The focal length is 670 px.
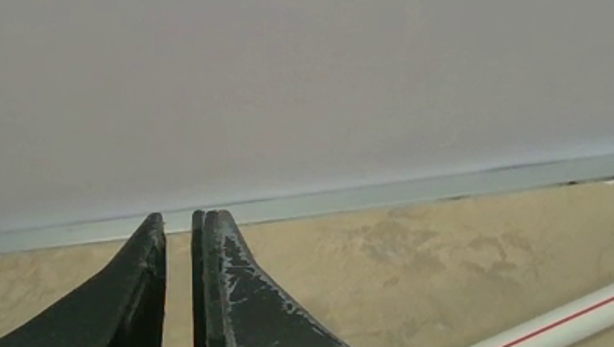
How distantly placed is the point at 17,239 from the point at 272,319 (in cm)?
54.9

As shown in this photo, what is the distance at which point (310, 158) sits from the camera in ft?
1.85

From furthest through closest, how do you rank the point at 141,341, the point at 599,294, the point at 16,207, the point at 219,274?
the point at 16,207 → the point at 599,294 → the point at 219,274 → the point at 141,341

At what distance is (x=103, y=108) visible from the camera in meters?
0.48

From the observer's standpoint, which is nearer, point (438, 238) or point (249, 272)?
point (249, 272)

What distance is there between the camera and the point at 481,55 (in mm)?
496

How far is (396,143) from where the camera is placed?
1.849ft

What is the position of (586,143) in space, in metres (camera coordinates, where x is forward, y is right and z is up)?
(0.601, 0.235, 0.028)

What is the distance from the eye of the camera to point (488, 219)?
57.8cm

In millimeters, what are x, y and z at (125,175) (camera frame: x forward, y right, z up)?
(549, -152, -2)

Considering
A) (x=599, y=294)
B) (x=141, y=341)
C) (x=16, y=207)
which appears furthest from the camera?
(x=16, y=207)

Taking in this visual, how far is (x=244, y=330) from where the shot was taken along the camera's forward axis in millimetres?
84

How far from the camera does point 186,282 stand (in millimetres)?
547

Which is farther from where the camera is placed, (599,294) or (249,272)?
(599,294)

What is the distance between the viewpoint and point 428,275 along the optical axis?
54.9 cm

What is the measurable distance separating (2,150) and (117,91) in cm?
11.5

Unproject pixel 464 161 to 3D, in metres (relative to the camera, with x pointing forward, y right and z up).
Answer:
(0.598, 0.133, 0.011)

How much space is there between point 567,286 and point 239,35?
314 millimetres

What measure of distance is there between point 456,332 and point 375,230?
0.334ft

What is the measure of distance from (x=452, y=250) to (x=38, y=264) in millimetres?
345

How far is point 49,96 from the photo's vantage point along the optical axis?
464mm

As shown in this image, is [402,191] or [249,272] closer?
[249,272]

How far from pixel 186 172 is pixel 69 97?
4.89 inches
